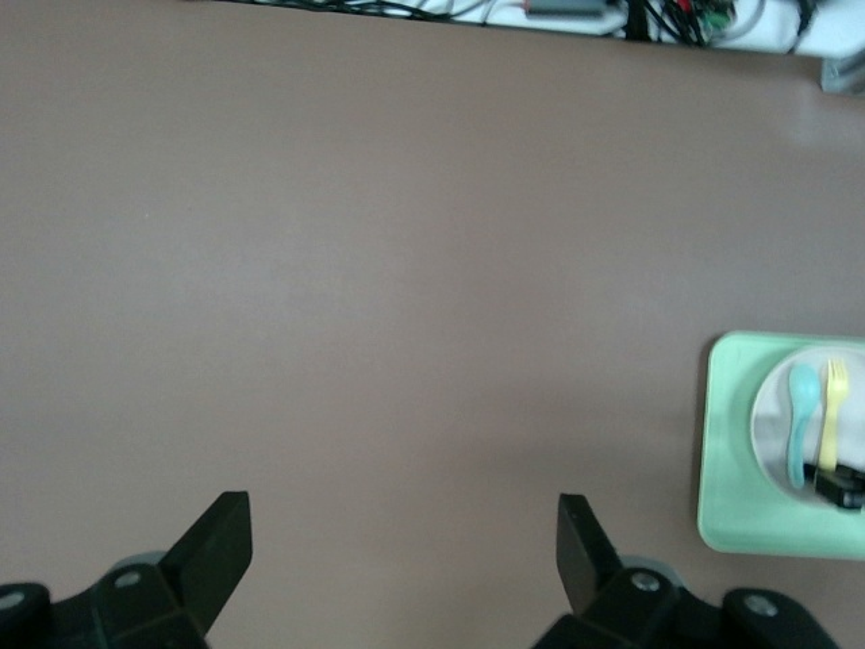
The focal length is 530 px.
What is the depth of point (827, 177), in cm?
63.8
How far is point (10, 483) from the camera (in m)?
0.611
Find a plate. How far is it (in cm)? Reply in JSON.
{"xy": [773, 409], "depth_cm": 63.6}
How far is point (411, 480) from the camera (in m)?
0.627
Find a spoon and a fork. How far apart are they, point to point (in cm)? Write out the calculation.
Spoon: at (806, 388), depth ~ 63.3 cm
Fork: at (835, 377), depth ~ 63.2 cm
Offset in the image plane ~ 3.8 cm
Depth offset = 63.3 - 63.2 = 0.1 cm
Straight-line distance = sqrt(offset in the image plane**2 + depth offset**2) = sqrt(3.8**2 + 0.1**2) = 3.8 cm
